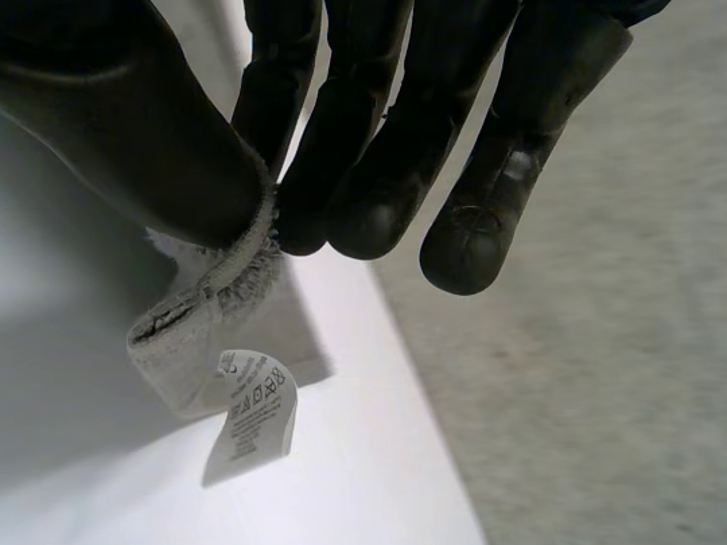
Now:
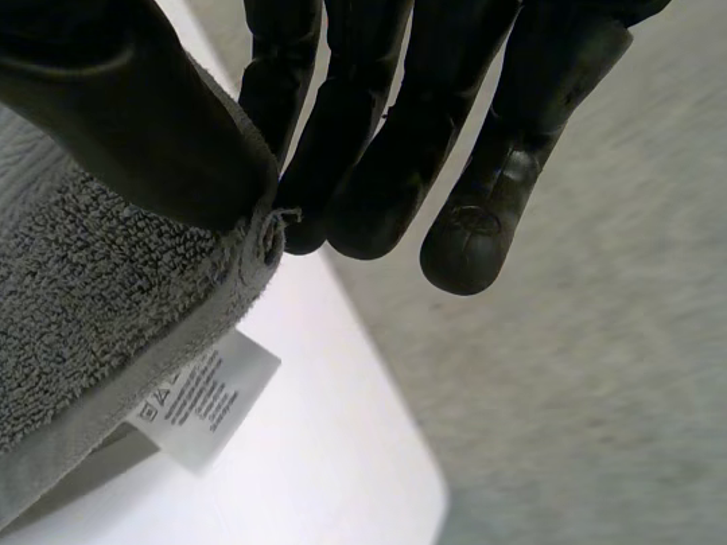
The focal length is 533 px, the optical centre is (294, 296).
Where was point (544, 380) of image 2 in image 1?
[616, 450]
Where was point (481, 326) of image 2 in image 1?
[548, 382]
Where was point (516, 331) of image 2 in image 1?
[589, 393]
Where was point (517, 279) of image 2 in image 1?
[597, 335]
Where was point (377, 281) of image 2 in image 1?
[434, 320]
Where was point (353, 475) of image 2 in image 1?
[396, 541]
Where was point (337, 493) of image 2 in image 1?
out of view
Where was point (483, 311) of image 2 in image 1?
[553, 366]
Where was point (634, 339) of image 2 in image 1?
out of view
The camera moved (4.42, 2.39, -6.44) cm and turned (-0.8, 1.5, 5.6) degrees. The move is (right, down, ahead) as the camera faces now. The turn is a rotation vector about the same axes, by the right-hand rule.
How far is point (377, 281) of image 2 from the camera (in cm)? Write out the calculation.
Same point in image 1: (434, 320)
Lens distortion: small
With the camera's turn undone = (434, 320) rotated by (0.8, -1.5, -5.6) degrees = (420, 299)
Shift in x = 420 − 377 = 43 px
Pixels from centre = 420 − 294 = 126 px
Depth = (focal length × move right − pixels from centre × move ahead) / shift = (533 × 4.42 − 126 × (-6.44)) / 43 = (2355.86 − (-811.44)) / 43 = 3167.3 / 43 = 73.7 cm
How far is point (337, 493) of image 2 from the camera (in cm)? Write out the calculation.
Same point in image 1: out of view, so can't triangulate
Depth by eye ≈ 55.3 cm
